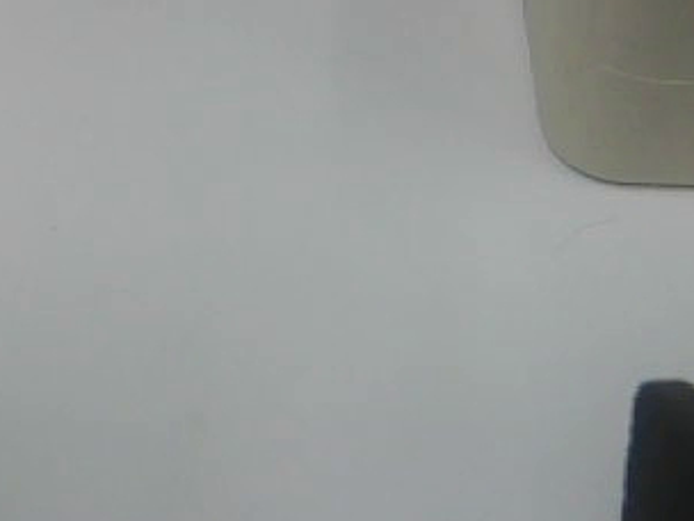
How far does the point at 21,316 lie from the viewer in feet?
1.370

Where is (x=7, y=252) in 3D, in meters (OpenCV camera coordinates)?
(-0.130, -0.003, 0.434)

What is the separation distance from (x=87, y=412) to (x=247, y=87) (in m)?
0.164

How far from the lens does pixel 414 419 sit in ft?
1.315

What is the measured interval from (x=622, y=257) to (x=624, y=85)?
68mm

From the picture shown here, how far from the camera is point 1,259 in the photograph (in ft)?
1.416

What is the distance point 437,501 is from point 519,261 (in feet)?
0.341

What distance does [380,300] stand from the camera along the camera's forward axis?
16.87 inches

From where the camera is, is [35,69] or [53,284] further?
[35,69]

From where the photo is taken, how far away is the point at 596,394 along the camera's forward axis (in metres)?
0.410

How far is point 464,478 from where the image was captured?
389mm

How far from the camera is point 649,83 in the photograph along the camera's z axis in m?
0.412

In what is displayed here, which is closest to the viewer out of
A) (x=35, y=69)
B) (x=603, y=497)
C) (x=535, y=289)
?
(x=603, y=497)

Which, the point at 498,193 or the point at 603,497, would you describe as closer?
the point at 603,497

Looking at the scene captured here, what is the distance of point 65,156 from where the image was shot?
18.21 inches

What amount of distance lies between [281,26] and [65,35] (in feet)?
0.322

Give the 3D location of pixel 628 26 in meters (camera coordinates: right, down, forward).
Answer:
(0.096, -0.080, 0.392)

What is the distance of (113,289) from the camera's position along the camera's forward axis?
1.397 ft

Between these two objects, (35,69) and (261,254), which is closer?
(261,254)

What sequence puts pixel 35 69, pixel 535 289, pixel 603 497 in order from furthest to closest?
pixel 35 69 > pixel 535 289 > pixel 603 497

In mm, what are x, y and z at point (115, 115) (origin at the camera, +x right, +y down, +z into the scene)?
(-98, -61, 477)

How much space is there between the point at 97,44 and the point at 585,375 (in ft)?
0.833

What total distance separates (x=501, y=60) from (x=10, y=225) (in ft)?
0.730
